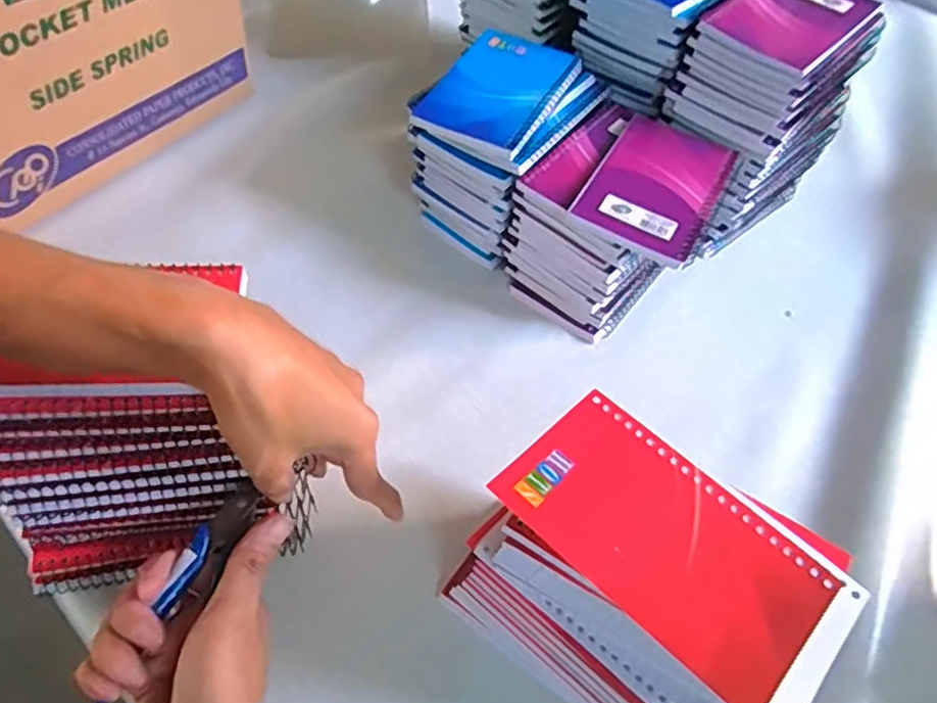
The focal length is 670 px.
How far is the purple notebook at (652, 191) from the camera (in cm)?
47.1
